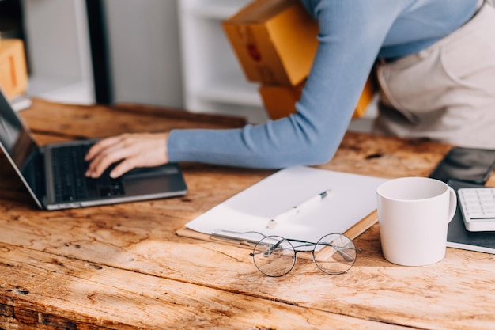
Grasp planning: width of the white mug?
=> about 0.11 m
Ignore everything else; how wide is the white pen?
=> about 0.01 m
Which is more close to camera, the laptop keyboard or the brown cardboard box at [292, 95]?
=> the laptop keyboard
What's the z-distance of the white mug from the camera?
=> about 1.27 m
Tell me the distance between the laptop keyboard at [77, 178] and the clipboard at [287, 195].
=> about 0.34 m
